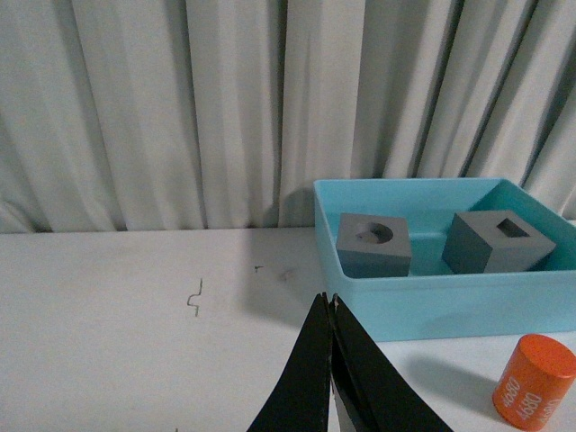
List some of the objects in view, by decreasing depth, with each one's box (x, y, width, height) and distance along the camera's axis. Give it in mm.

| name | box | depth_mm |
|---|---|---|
| gray block | [443, 211, 113, 63] | 444 |
| gray block | [337, 213, 74, 65] | 432 |

